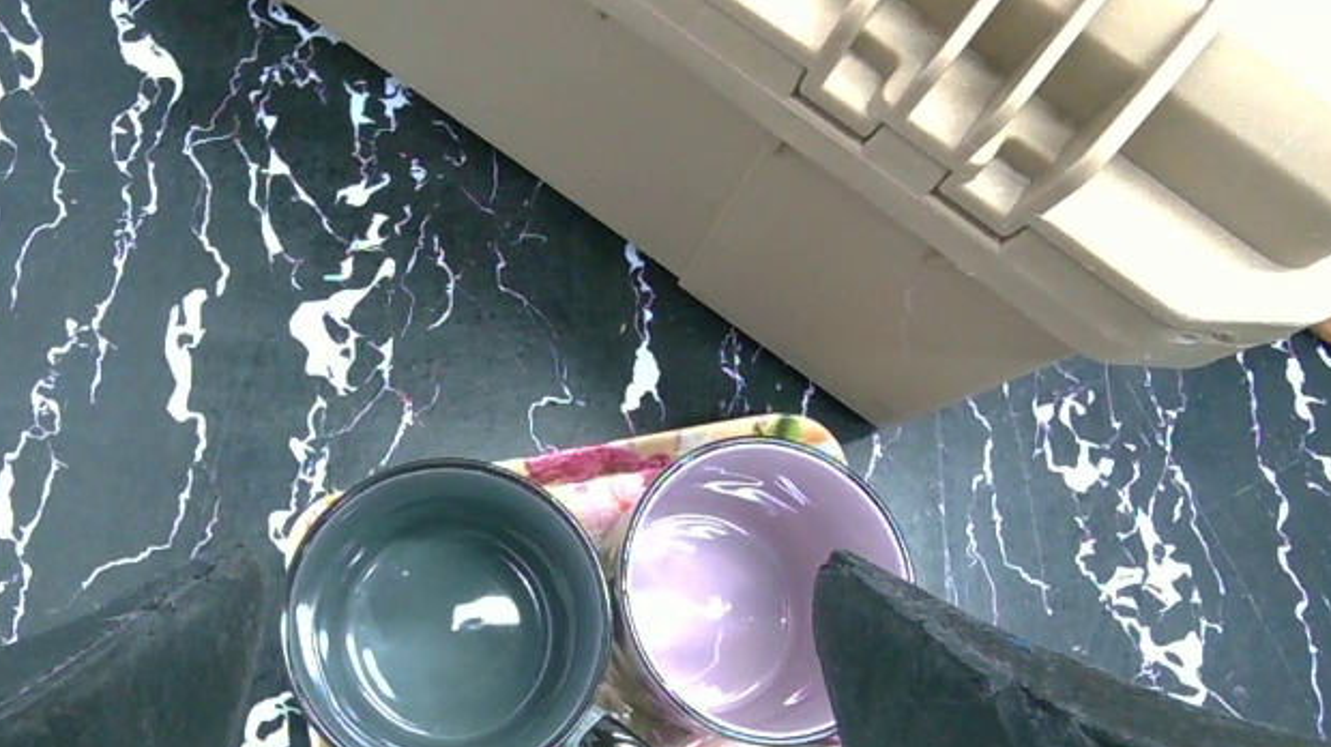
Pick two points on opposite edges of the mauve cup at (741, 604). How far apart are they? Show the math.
Actual size ≈ 9.0 cm
Edge pixels: (684, 725), (814, 451)
Apparent size = √((814 − 684)² + (725 − 451)²) = 303 px
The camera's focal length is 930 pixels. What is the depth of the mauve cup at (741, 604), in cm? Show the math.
Distance = focal length × actual size / apparent size = 930 × 9.0 / 303 = 27.6 cm
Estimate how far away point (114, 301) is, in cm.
35.3
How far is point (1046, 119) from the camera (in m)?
0.193
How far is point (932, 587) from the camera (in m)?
0.368
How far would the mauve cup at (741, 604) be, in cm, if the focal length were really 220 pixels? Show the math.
Distance = focal length × actual size / apparent size = 220 × 9.0 / 303 = 6.5 cm
